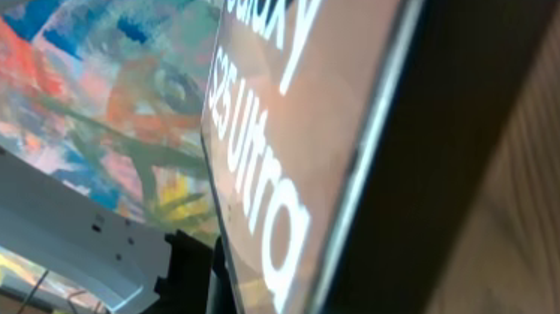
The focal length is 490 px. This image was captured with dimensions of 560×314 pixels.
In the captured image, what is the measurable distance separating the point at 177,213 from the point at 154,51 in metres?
0.530

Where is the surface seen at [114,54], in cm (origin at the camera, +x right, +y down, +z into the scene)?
(-32.4, -20.1, 92.0)

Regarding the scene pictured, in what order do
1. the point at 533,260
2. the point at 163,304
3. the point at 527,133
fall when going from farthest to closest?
the point at 163,304 > the point at 527,133 > the point at 533,260

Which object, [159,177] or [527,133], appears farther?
[159,177]

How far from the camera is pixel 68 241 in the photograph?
31.3 centimetres

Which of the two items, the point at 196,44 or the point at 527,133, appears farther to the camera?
the point at 196,44

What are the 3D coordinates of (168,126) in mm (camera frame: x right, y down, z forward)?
(-249, -68, 1061)

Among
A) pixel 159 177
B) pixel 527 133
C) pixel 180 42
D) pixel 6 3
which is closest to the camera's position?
pixel 6 3

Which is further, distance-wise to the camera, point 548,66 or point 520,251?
point 548,66

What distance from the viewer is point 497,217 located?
1.070 feet

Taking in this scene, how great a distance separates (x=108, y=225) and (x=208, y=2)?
1.901 feet

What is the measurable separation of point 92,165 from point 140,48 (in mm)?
413

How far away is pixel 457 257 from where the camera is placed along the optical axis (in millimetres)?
343

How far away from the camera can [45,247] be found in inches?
12.20

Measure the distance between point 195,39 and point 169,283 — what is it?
0.617 metres

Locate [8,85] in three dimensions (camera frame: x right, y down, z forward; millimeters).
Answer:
(-596, -158, 994)

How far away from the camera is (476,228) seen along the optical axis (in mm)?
337

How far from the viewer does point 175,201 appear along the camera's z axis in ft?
4.142

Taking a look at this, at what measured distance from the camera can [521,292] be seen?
291 millimetres

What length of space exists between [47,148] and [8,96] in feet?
0.578

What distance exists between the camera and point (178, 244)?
1.256 feet

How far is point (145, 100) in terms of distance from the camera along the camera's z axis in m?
1.010

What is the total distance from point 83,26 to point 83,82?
5.78 inches
